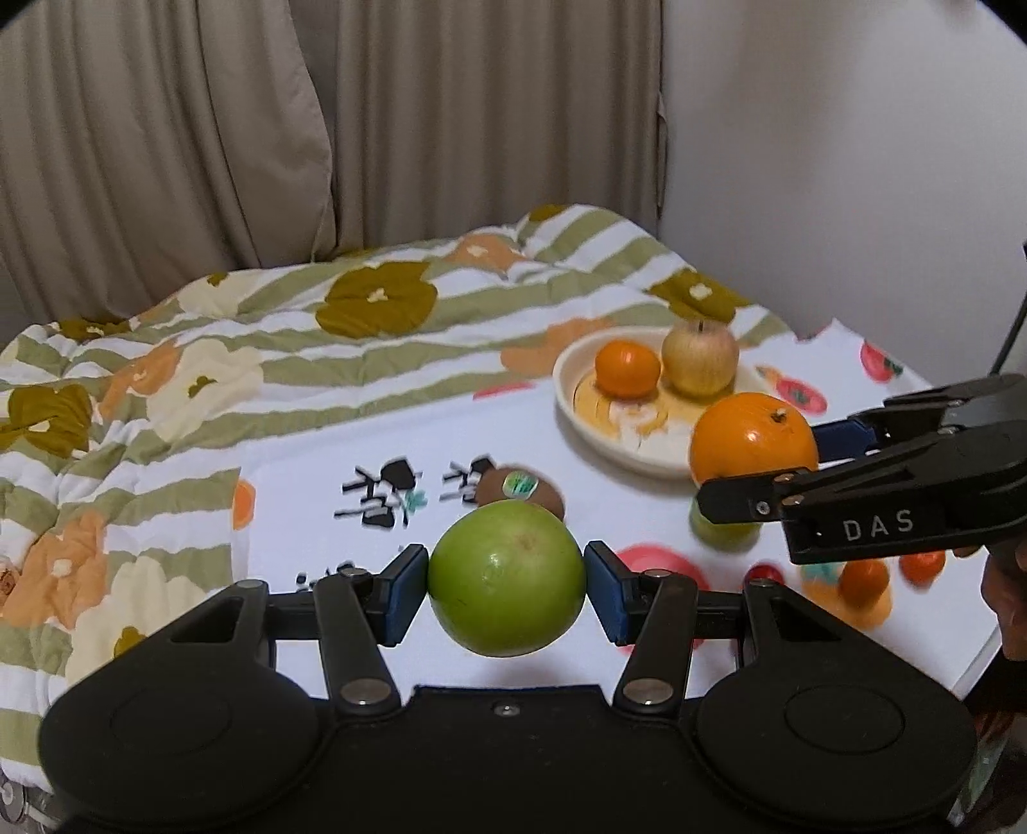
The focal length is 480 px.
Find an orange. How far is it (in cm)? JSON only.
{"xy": [629, 369], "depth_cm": 39.8}
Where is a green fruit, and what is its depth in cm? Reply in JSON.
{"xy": [508, 568], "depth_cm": 12.9}
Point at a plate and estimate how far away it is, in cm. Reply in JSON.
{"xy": [647, 438], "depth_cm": 38.3}
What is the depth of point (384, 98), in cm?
100.0
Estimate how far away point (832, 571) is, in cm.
28.1
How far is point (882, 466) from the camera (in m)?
0.109
